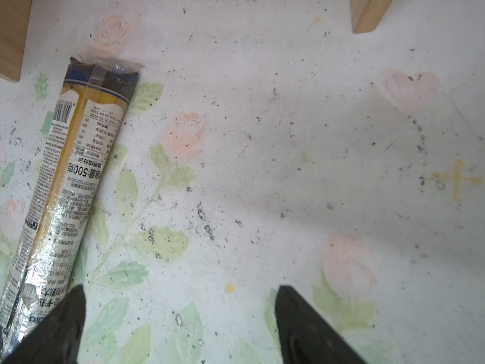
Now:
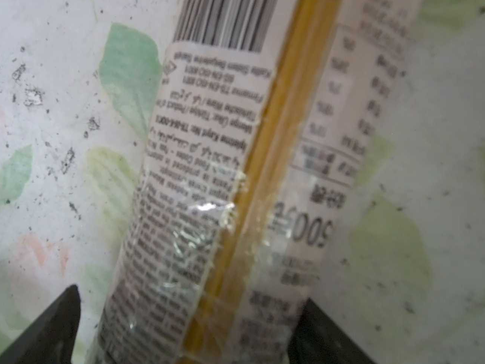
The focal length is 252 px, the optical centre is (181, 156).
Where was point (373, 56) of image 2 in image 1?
[95, 122]
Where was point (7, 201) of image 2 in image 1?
[3, 185]
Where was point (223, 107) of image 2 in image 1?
[59, 137]
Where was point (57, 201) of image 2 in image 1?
[22, 183]
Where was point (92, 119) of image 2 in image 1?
[38, 148]
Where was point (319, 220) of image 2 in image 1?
[82, 167]
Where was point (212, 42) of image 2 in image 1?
[58, 120]
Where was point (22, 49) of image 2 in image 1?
[15, 122]
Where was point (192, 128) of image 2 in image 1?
[52, 144]
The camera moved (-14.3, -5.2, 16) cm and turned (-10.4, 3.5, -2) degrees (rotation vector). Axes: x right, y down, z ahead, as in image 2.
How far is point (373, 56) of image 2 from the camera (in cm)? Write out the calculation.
Match in image 1: (95, 122)
Lens distortion: small, but non-square pixels can throw off triangulation
Estimated depth ≈ 6.5 cm
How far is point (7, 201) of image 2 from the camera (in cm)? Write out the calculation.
Match in image 1: (3, 185)
Lens distortion: small
Corrected for the turn = (3, 185) rotated by (10.4, -3.5, 2) degrees = (-21, 133)
Parallax in y = 133 − 201 = -68 px
Pixels from centre = 133 − 156 = -23 px
Depth = (focal length × move down − pixels from centre × move ahead) ÷ parallax = (252 × (-5.2) − (-23) × 16) ÷ (-68) = (-1310.4 − (-368)) ÷ (-68) = -942.4 ÷ (-68) = 13.9 cm
